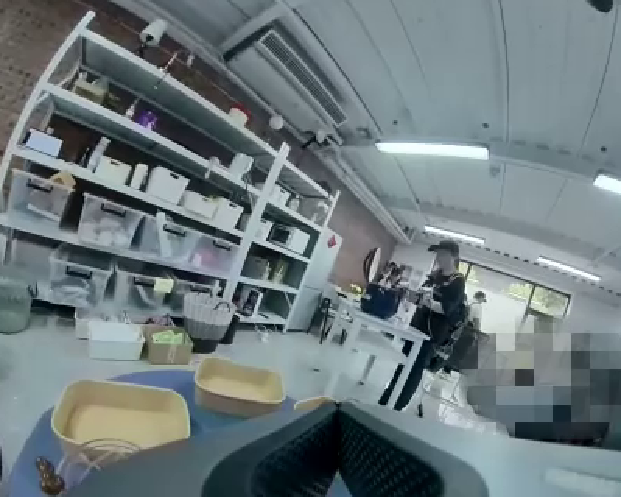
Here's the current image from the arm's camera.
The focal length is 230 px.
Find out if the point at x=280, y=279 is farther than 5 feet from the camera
yes

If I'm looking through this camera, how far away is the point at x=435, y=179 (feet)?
10.8 feet

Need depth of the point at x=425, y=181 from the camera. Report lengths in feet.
11.3 feet

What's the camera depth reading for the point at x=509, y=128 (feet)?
5.6 feet

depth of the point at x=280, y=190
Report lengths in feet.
7.9 feet

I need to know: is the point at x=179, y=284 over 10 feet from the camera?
no

